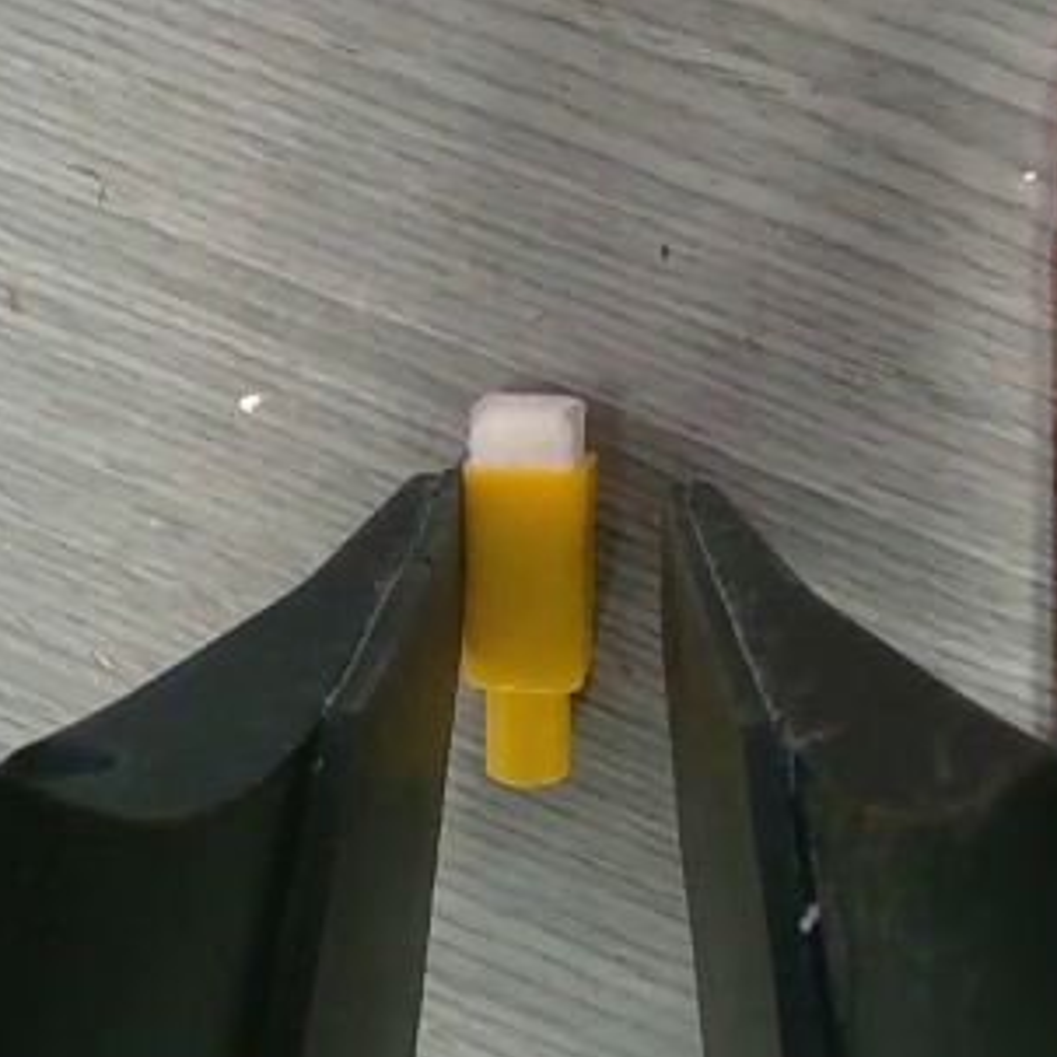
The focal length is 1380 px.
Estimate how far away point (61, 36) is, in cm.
15.4
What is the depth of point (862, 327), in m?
0.15
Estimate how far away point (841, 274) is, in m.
0.15
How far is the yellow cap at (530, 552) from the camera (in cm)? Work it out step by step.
Physical span ≈ 4.3 cm
Edge pixels: (530, 393), (530, 789)
Span in the image = 789 - 393 = 396 px
Depth = focal length · physical span / span in the image = 1380 · 4.3 / 396 = 15.0 cm
